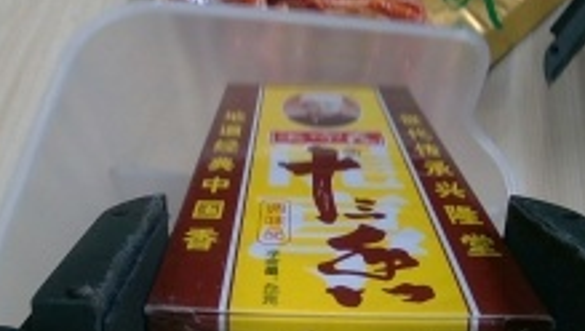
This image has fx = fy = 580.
[request] How far does the camera sit from pixel (308, 270), in cm? Round it. Tell me briefly.
[reply] It's 9 cm away.
[request] Camera-to-pixel (102, 84) range, in cm? Round it. Tell me briefly.
[reply] About 18 cm.
[request] Where along the depth axis is pixel (466, 257), counting from the camera, in cm? Round it. Tell me briefly.
[reply] Around 9 cm.
[request] Tell me how far it is between pixel (102, 84) and pixel (466, 257). Use cm. Round it. Tell me briefly.
[reply] It comes to 13 cm.
[request] As seen in the photo, which lies farther from the camera: pixel (578, 73) or pixel (447, 316)? Tell me briefly.
[reply] I think pixel (578, 73).
[request] Which is the closer of the two, pixel (498, 185) or pixel (519, 14)? Tell me briefly.
[reply] I'd say pixel (498, 185).
[request] Please give distance of pixel (578, 73) from pixel (519, 14). Use cm. Round it. Tell me briefly.
[reply] 4 cm
[request] Judging from the image, how far is pixel (498, 185) from pixel (447, 316), in cm? Round it. Tell me briefly.
[reply] Around 13 cm, point to point.
